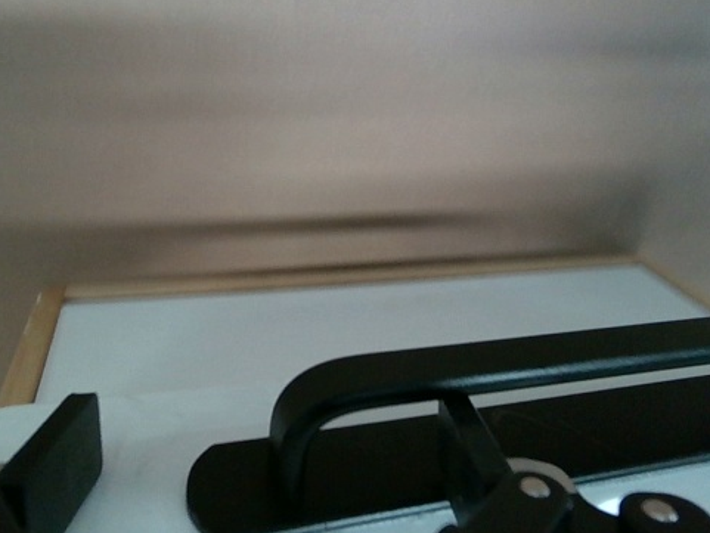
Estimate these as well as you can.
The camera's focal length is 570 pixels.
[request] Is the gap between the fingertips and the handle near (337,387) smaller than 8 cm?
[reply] yep
